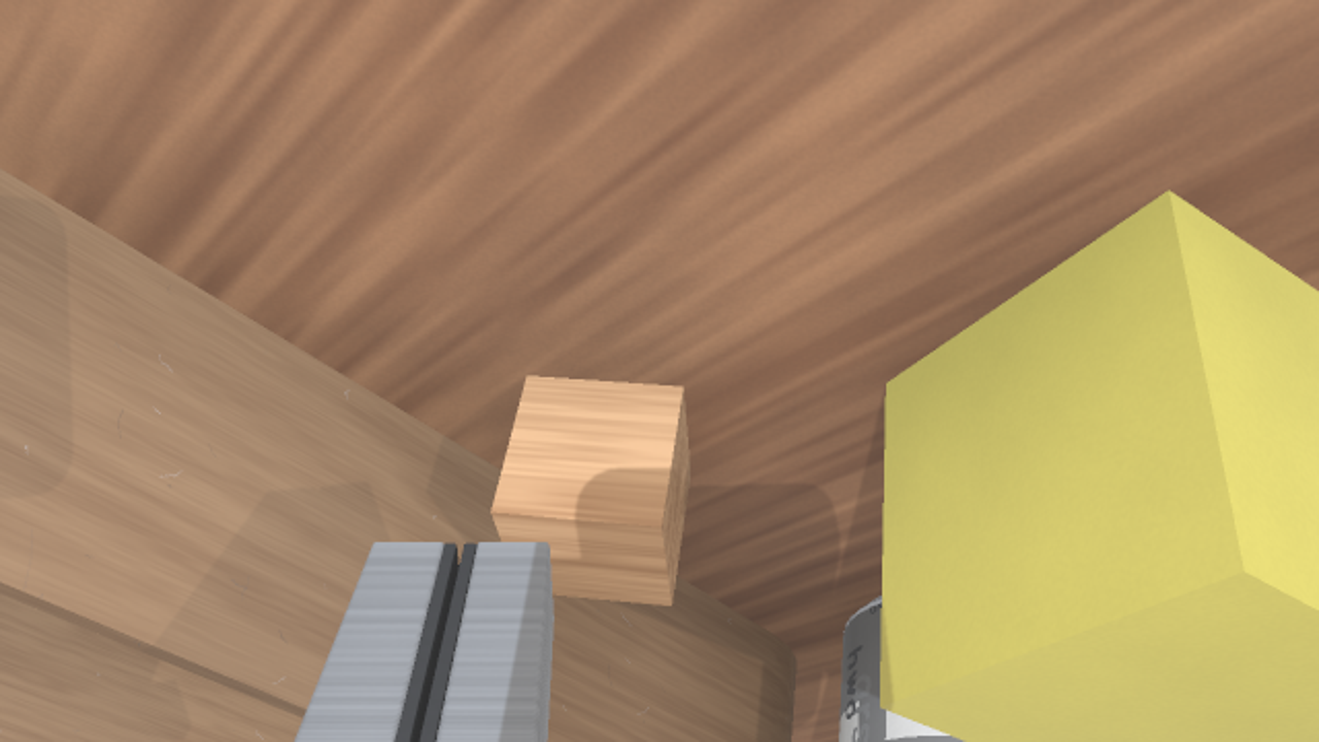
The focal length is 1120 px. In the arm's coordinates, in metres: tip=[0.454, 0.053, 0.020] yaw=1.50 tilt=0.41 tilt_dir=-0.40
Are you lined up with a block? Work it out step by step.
Block: at (598, 485)
Spot straight below the gripper: (553, 253)
Gap right in the picture ~ 0.009 m
Gap up in the picture ~ -0.033 m
Picture right, in the arm's axes = (cos(yaw), sin(yaw)) = (cos(1.50), sin(1.50)) = (0.071, 0.997)
Picture up, in the arm's axes = (-sin(yaw), cos(yaw)) = (-0.997, 0.071)
Move = gap right * picture right + gap up * picture up = 0.009 * (0.071, 0.997) + (-0.033) * (-0.997, 0.071) = (0.034, 0.007) m
New position = tip + move = (0.454, 0.053) + (0.034, 0.007) = (0.488, 0.060) m
Length of the move = sqrt(0.034**2 + 0.007**2) = 0.035 m
Lined up (within 0.02 m)? 0.035 >= 0.02, so no
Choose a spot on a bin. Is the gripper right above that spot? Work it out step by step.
Bin: at (258, 524)
Spot straight below the gripper: (553, 253)
Gap right in the picture ~ -0.048 m
Gap up in the picture ~ -0.038 m
Picture right, in the arm's axes = (cos(yaw), sin(yaw)) = (cos(1.50), sin(1.50)) = (0.071, 0.997)
Picture up, in the arm's axes = (-sin(yaw), cos(yaw)) = (-0.997, 0.071)
Move = gap right * picture right + gap up * picture up = -0.048 * (0.071, 0.997) + (-0.038) * (-0.997, 0.071) = (0.034, -0.051) m
New position = tip + move = (0.454, 0.053) + (0.034, -0.051) = (0.488, 0.002) m
Length of the move = sqrt(0.034**2 + (-0.051)**2) = 0.061 m
Lined up (within 0.02 m)? 0.061 >= 0.02, so no
